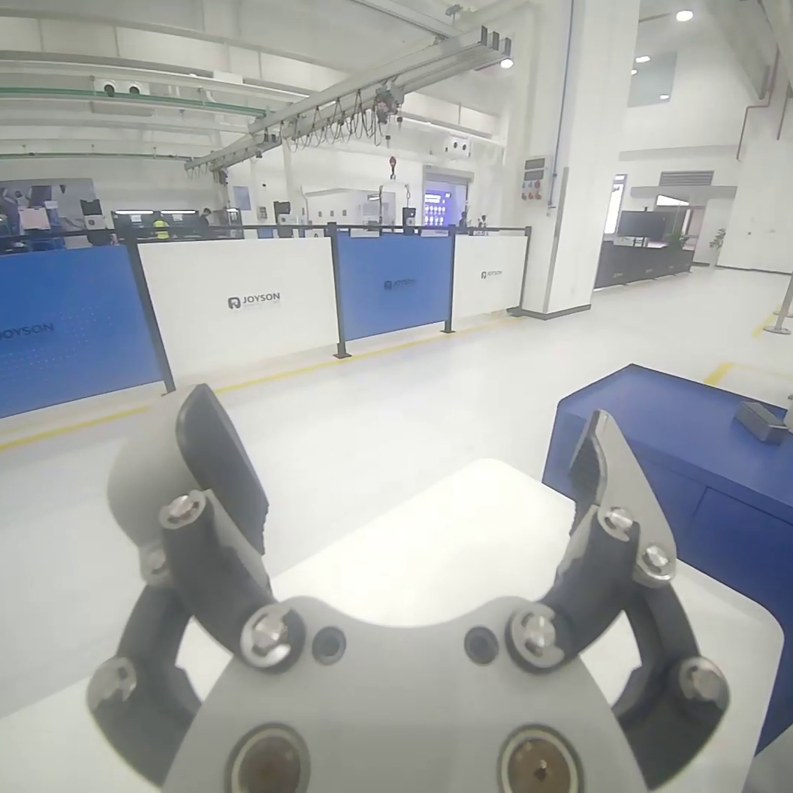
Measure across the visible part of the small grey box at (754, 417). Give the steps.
Physical size: about 10.5 cm
Edges: (739, 406), (782, 439)
Size in the image = sqrt((782 - 739)^2 + (439 - 406)^2) = 54 px
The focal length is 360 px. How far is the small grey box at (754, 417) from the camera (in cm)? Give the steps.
Depth = focal length * physical size / size in the image = 360 * 10.5 / 54 = 70.0 cm
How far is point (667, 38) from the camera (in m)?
4.906
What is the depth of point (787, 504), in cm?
53.3
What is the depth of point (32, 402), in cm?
220.0
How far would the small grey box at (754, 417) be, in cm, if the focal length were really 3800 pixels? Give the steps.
Depth = focal length * physical size / size in the image = 3800 * 10.5 / 54 = 738.9 cm
